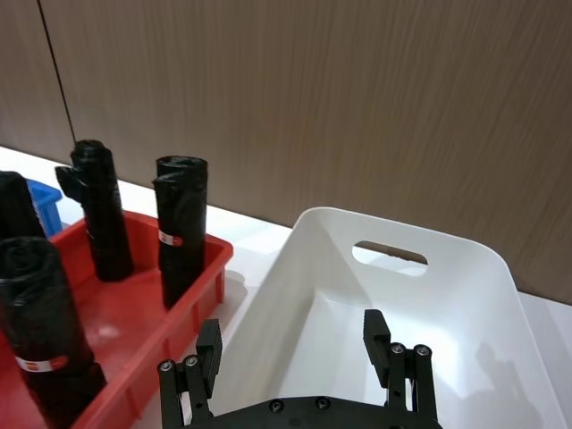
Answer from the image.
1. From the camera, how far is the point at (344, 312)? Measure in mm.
Estimated at 397 millimetres.
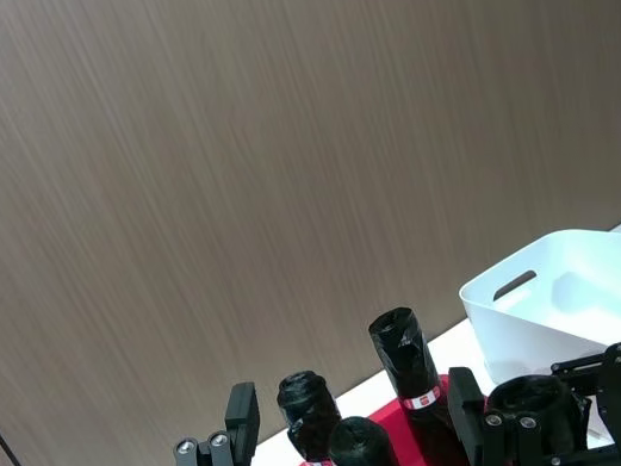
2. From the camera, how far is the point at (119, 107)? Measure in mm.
Estimated at 471 millimetres.
